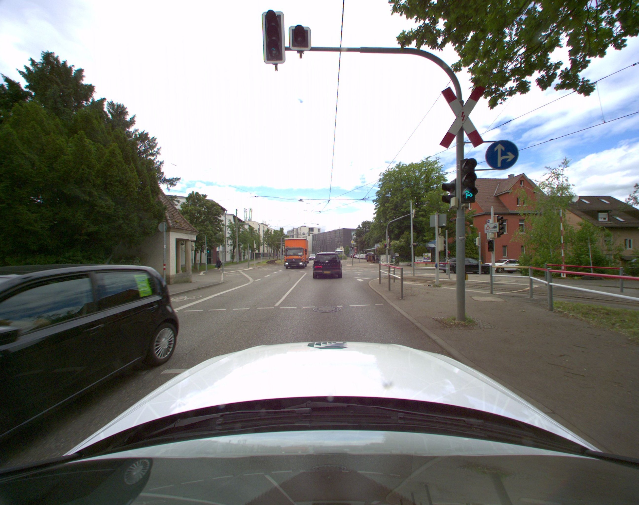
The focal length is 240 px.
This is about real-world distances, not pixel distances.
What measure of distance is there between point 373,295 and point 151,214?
1065cm

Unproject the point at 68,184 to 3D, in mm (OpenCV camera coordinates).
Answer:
(-9192, -2380, 8619)

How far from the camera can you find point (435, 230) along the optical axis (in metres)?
30.2

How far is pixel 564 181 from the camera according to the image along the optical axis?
1588 centimetres

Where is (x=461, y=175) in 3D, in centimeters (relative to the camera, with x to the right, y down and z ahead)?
(273, -148, 473)

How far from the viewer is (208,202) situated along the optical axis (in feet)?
103

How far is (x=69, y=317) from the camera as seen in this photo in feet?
7.34

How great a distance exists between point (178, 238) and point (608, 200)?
58.0 m

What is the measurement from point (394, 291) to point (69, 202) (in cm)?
1362

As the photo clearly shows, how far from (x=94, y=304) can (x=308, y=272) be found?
19103 millimetres

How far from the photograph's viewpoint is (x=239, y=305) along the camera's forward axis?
7422 mm

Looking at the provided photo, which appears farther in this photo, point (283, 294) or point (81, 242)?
point (81, 242)

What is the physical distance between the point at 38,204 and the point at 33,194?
48 centimetres

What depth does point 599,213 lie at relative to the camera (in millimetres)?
32124

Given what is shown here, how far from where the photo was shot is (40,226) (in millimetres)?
8194

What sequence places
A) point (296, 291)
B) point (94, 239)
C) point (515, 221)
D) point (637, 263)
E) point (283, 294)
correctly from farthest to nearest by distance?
point (515, 221)
point (637, 263)
point (94, 239)
point (296, 291)
point (283, 294)

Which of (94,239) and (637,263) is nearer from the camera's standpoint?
(94,239)

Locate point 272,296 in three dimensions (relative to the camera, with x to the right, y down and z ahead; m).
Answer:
(-1.94, 1.67, 8.99)

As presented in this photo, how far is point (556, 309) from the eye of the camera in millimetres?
5444

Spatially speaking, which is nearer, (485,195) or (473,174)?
(473,174)

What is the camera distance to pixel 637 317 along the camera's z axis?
4.59m

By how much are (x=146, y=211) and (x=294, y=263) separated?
1739 centimetres

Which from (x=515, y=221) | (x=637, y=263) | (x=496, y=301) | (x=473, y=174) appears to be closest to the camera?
(x=473, y=174)
